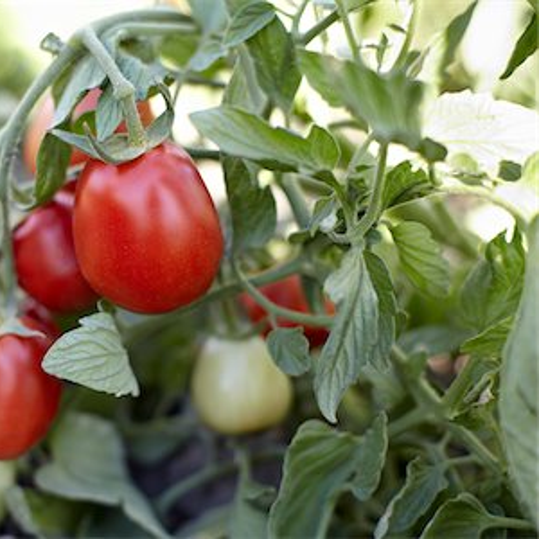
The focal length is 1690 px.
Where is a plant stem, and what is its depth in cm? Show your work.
Pixel: (117, 87)
Edge pixels: (88, 29), (144, 146)
Size in pixels = √((144 − 88)² + (146 − 29)²) = 130 px
True size ≈ 4.6 cm
Depth = focal length × true size / size in pixels = 1690 × 4.6 / 130 = 59.8 cm
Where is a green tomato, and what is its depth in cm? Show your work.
Pixel: (239, 387)
Edge pixels: (200, 354), (281, 421)
Size in pixels = √((281 − 200)² + (421 − 354)²) = 105 px
True size ≈ 4.5 cm
Depth = focal length × true size / size in pixels = 1690 × 4.5 / 105 = 72.4 cm
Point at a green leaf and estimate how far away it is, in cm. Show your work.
Pixel: (347, 331)
Edge pixels: (331, 421), (362, 250)
Size in pixels = √((362 − 331)² + (421 − 250)²) = 174 px
True size ≈ 6.1 cm
Depth = focal length × true size / size in pixels = 1690 × 6.1 / 174 = 59.2 cm
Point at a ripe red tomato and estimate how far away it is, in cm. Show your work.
Pixel: (148, 230)
Edge pixels: (128, 162), (169, 309)
Size in pixels = √((169 − 128)² + (309 − 162)²) = 153 px
True size ≈ 5.5 cm
Depth = focal length × true size / size in pixels = 1690 × 5.5 / 153 = 60.8 cm
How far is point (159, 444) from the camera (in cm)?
80.6
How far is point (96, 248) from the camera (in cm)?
61.5
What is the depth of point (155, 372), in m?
0.817
